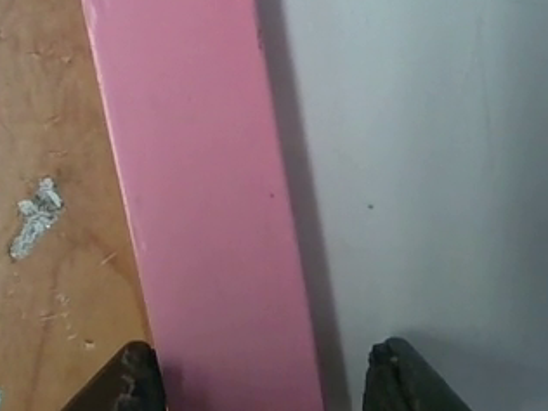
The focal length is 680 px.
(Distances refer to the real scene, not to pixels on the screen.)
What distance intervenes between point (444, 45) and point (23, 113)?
6.2 cm

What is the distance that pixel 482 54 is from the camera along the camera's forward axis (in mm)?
92

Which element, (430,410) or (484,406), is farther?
(484,406)

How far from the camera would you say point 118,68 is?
0.267ft

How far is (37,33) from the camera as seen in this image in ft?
0.315

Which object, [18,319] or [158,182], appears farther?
[18,319]

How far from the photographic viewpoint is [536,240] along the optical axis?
10.0cm

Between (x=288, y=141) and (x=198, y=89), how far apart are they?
16 millimetres

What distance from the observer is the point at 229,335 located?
8.9 centimetres

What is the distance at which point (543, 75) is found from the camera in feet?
0.307

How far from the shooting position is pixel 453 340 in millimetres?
102

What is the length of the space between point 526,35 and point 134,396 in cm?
6.9

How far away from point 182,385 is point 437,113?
0.164ft

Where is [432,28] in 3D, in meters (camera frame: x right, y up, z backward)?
(0.022, 0.024, -0.091)

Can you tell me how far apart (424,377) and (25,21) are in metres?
0.072

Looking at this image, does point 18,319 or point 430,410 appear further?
point 18,319

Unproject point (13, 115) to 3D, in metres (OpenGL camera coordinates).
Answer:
(-0.039, 0.013, -0.099)

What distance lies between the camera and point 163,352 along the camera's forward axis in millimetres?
89

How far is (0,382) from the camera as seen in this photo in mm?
109

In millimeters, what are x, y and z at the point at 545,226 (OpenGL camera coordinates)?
(39, -3, -99)

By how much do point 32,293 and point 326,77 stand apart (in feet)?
0.185
